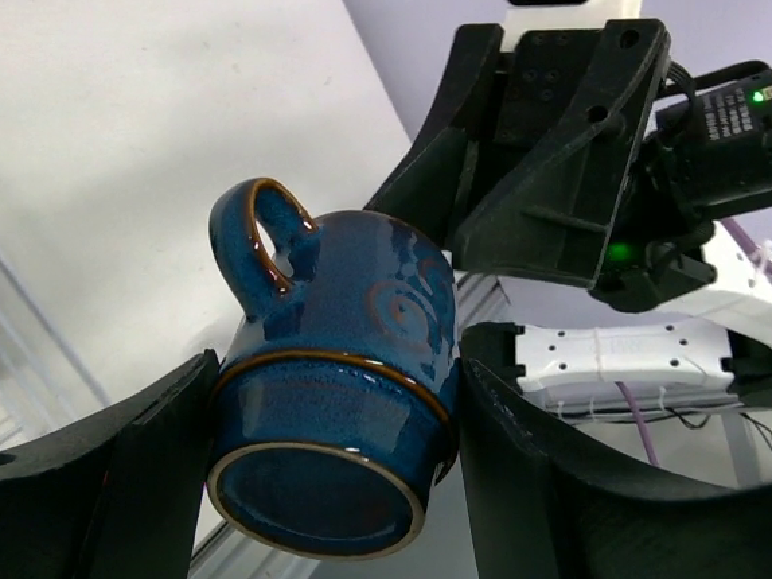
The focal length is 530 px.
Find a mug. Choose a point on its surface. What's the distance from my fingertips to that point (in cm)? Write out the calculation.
Where the fingertips would meet: at (338, 367), depth ≈ 14.9 cm
Mug: at (335, 315), depth ≈ 12.0 cm
Forward = object depth - fingertip depth = 12.0 - 14.9 = -2.9 cm
Right of the fingertips ≈ 0.0 cm
Down from the fingertips ≈ -1.5 cm
Distance = sqrt(forward^2 + right^2 + down^2) = sqrt((-2.9)^2 + 0.0^2 + (-1.5)^2) = 3.3 cm
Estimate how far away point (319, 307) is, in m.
0.122
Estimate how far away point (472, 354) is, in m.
0.576
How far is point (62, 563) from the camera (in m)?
0.068
